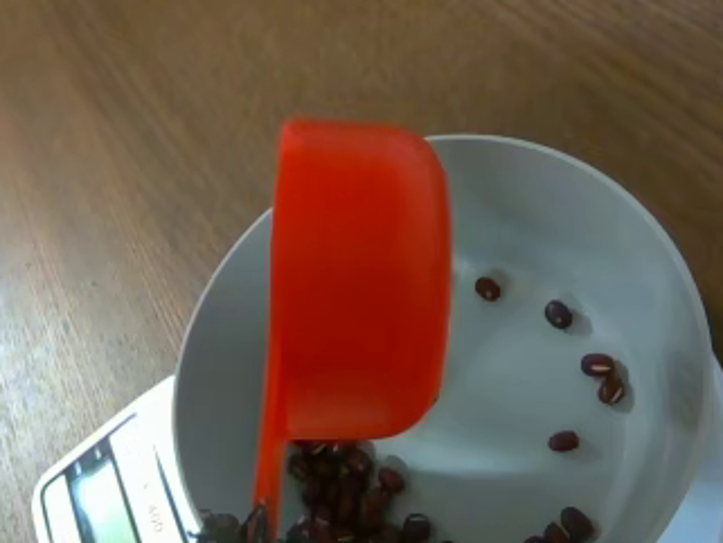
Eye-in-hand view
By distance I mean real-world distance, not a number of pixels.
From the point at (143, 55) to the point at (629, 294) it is 310 millimetres.
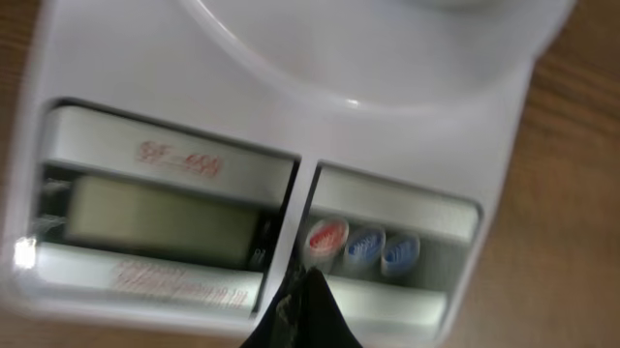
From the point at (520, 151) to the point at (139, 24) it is 161 millimetres.
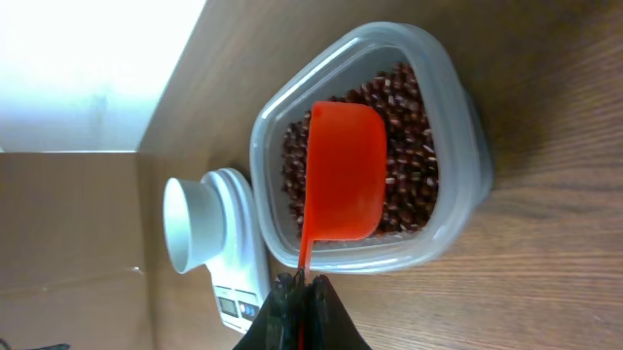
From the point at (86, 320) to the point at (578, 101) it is 1243 millimetres.
